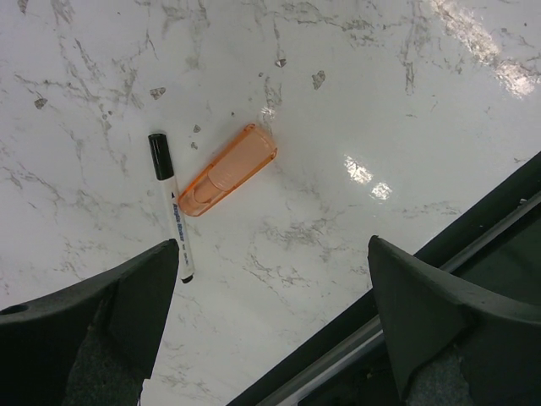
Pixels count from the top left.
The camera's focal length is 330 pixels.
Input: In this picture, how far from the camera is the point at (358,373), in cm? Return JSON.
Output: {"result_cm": 30.2}
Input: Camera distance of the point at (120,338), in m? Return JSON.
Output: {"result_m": 0.095}
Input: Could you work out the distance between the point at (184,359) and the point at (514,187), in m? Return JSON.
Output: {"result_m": 0.324}
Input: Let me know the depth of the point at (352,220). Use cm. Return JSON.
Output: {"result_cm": 24.5}
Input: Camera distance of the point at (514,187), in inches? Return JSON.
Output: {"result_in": 8.8}
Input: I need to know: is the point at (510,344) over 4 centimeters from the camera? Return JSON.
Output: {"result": true}
